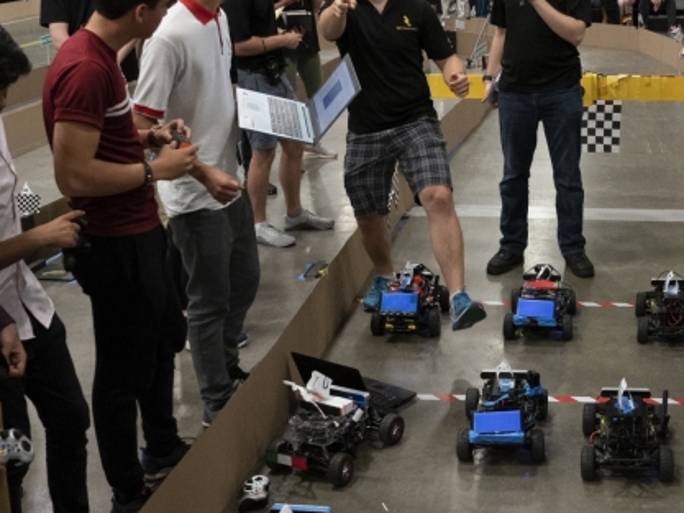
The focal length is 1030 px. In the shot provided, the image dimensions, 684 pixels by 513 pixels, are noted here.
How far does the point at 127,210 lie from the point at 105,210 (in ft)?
0.20

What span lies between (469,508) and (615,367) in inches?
49.2

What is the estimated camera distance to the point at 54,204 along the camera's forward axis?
6.50 m

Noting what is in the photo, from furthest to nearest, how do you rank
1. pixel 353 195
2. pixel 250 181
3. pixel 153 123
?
pixel 250 181 > pixel 353 195 > pixel 153 123

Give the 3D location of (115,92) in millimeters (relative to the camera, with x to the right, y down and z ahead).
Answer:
(-653, -484, 3159)

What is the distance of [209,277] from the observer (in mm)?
3911

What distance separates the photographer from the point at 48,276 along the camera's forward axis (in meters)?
5.92

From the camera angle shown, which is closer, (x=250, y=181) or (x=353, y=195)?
(x=353, y=195)

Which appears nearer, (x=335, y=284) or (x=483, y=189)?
(x=335, y=284)

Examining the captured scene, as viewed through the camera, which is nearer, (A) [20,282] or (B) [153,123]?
(A) [20,282]

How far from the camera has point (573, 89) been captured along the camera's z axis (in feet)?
17.5

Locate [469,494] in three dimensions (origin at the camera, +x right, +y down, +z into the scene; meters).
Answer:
(0.46, 0.85, 3.68)

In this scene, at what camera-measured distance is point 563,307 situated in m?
4.80

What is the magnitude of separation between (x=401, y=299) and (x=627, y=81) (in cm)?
404

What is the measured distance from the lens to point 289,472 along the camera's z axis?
12.8 feet

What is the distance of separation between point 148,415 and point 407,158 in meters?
1.82

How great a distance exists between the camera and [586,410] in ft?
12.5

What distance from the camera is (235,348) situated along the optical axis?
4325 millimetres

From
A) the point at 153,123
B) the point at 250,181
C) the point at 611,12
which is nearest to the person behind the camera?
the point at 153,123

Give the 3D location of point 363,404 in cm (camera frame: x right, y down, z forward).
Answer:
(9, 57, 403)

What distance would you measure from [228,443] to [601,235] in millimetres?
3241

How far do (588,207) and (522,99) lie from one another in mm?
1655

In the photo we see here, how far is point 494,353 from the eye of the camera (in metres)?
4.75
